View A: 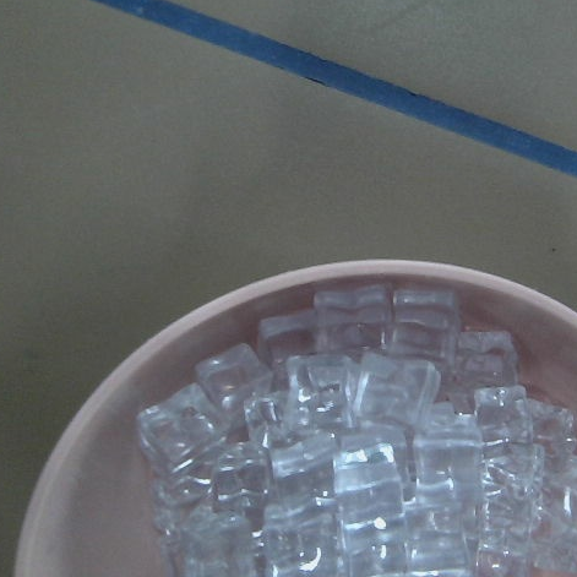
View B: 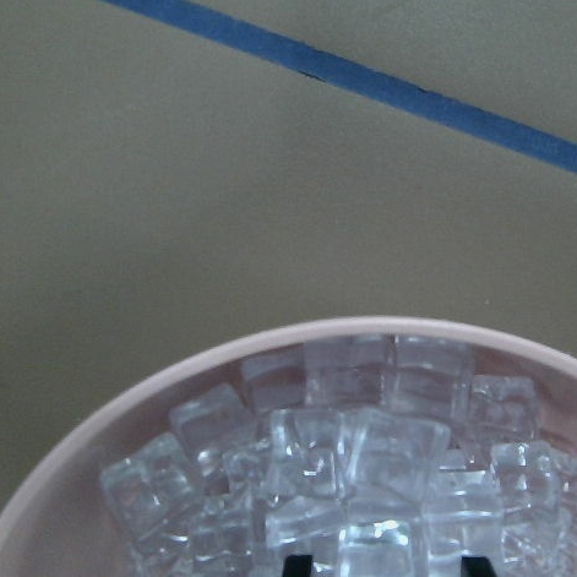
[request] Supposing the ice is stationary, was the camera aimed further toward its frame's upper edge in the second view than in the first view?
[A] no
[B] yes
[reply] [B] yes
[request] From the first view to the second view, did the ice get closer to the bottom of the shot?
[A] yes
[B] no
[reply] [A] yes
